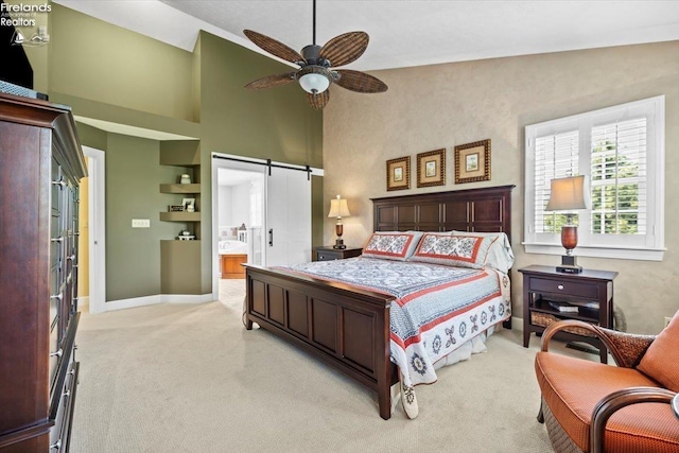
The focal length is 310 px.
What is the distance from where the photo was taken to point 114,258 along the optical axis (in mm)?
4324

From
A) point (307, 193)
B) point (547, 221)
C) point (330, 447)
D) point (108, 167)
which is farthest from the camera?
point (307, 193)

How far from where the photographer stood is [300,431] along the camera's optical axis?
1769mm

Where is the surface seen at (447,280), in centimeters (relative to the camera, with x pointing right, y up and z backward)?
(89, -45, -260)

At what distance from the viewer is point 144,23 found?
4.37 m

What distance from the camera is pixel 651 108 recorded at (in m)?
2.68

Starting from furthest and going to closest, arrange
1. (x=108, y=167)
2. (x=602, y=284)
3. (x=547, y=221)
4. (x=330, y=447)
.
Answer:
(x=108, y=167) → (x=547, y=221) → (x=602, y=284) → (x=330, y=447)

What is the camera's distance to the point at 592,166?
3023 mm

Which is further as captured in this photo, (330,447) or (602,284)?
(602,284)

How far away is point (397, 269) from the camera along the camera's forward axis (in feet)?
10.3

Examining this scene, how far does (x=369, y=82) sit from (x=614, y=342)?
8.12 feet

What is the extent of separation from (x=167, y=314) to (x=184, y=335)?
98 cm

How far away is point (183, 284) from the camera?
4.67 m

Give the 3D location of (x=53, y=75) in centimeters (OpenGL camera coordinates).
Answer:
(-354, 187, -389)

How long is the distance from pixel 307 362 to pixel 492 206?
105 inches

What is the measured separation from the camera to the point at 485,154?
12.2ft

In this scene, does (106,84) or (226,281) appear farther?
(226,281)

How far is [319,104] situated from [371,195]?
7.67ft

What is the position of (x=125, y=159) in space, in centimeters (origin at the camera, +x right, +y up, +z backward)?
(-298, 93, -438)

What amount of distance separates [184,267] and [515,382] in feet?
14.3

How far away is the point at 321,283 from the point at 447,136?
2.80m

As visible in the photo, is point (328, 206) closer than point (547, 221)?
No

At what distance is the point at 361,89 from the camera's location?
9.38ft
